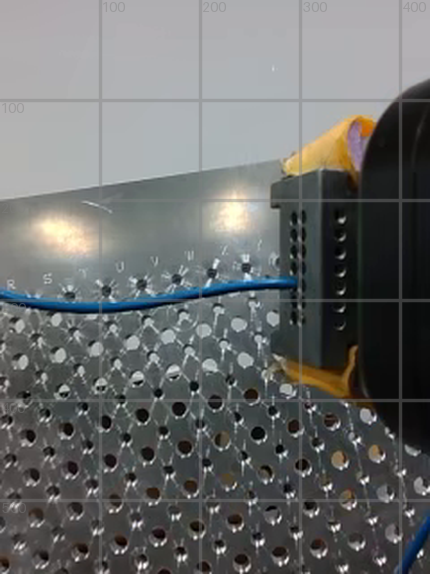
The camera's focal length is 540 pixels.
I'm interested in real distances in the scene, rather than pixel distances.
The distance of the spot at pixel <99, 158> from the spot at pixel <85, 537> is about 0.209m.
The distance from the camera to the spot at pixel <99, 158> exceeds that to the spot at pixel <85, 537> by 0.045m.
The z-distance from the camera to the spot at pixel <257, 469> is 0.285m.
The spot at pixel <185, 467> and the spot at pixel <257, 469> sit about 0.038m from each other.
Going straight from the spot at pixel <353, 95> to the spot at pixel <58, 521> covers 0.297m.
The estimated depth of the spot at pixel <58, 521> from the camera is 0.281m.
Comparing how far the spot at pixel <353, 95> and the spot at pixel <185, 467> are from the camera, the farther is the spot at pixel <353, 95>.
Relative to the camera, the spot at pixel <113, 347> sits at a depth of 0.295m.
